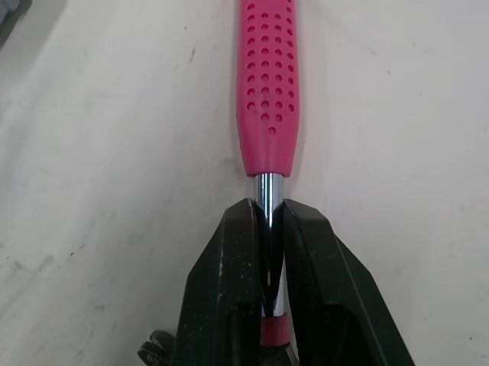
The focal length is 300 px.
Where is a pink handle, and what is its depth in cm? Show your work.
Position in the image: (267, 107)
Endpoints: (238, 88), (298, 88)
Span in pixels = 298 − 238 = 60 px
Real span ≈ 2.1 cm
Distance = focal length × real span / span in pixels = 300 × 2.1 / 60 = 10.5 cm
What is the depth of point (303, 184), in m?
0.111
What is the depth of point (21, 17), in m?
0.117
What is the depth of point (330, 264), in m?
0.065
